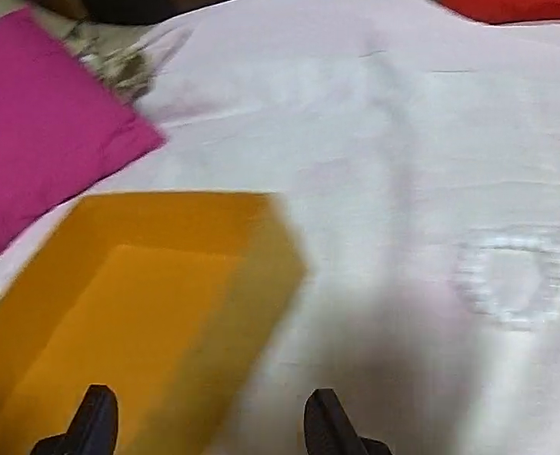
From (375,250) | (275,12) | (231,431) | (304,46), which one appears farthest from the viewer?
(275,12)

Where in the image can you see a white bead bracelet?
(512, 281)

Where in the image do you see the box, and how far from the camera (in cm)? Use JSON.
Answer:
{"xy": [122, 316], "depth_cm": 33.3}

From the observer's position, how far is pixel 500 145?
0.34 metres

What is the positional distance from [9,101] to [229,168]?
336mm

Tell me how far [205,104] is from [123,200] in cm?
33.4

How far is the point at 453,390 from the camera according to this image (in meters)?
0.21

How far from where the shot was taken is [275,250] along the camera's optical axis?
264mm

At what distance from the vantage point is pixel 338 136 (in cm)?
43.7

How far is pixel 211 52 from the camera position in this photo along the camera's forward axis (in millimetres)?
647

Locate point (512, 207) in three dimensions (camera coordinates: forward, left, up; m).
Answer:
(0.285, -0.153, 0.016)

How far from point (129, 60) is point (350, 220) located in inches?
18.35

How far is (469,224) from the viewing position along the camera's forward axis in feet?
0.94

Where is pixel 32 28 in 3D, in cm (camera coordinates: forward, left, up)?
(62.3, 37.2, 32.6)

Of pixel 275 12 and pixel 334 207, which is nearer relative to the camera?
pixel 334 207

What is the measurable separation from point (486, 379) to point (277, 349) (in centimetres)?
12.3

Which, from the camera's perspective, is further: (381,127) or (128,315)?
(381,127)

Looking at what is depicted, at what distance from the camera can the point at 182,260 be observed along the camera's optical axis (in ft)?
1.16

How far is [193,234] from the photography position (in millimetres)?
337
